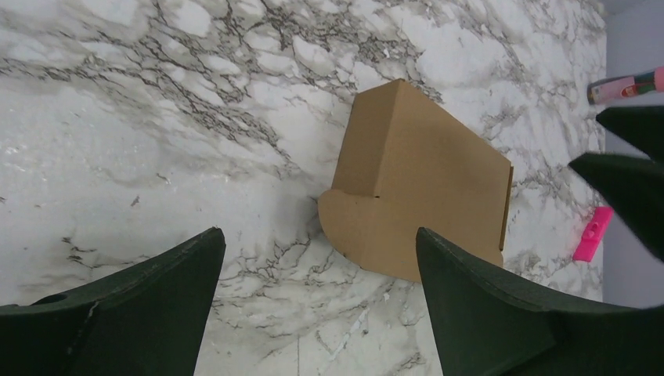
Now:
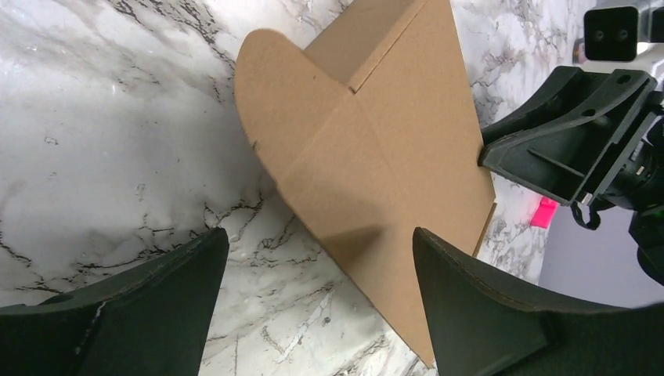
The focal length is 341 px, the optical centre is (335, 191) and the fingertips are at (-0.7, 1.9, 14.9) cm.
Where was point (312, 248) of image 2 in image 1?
[348, 274]
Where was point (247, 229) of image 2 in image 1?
[301, 258]
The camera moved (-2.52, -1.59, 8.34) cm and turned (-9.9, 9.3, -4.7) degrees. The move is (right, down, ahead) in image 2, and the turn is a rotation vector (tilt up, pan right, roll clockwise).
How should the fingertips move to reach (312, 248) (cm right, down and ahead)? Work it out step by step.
In image 1: (348, 274)
Lens distortion: small
Corrected for the turn = (348, 274) rotated by (9.9, -9.3, 4.7) degrees = (288, 212)
Shift in y = 212 - 248 = -36 px
Pixels from centre = 212 - 191 = 21 px
Depth = (focal length * move down - pixels from centre * move ahead) / shift = (341 * (-1.59) - 21 * 8.34) / (-36) = (-542.19 - 175.14) / (-36) = -717.33 / (-36) = 19.9 cm
Right of the camera = (x - centre x) * depth / focal length = (312 - 335) * 19.9 / 341 = -1.3 cm
Down from the camera = (y - centre y) * depth / focal length = (248 - 191) * 19.9 / 341 = 3.3 cm
Offset = (right, down, depth) - fingertips = (-1.3, 3.3, 19.9) - (-0.7, 1.9, 14.9) = (-0.6, 1.4, 5.0) cm
Would the fingertips close on that exact spot? no
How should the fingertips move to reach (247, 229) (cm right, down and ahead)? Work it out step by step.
In image 1: (301, 258)
Lens distortion: small
Corrected for the turn = (301, 258) rotated by (9.9, -9.3, 4.7) degrees = (242, 194)
Shift in y = 194 - 229 = -35 px
Pixels from centre = 194 - 191 = 3 px
Depth = (focal length * move down - pixels from centre * move ahead) / shift = (341 * (-1.59) - 3 * 8.34) / (-35) = (-542.19 - 25.02) / (-35) = -567.21 / (-35) = 16.2 cm
Right of the camera = (x - centre x) * depth / focal length = (247 - 335) * 16.2 / 341 = -4.2 cm
Down from the camera = (y - centre y) * depth / focal length = (229 - 191) * 16.2 / 341 = 1.8 cm
Offset = (right, down, depth) - fingertips = (-4.2, 1.8, 16.2) - (-0.7, 1.9, 14.9) = (-3.5, -0.1, 1.3) cm
Would the fingertips close on that exact spot? maybe
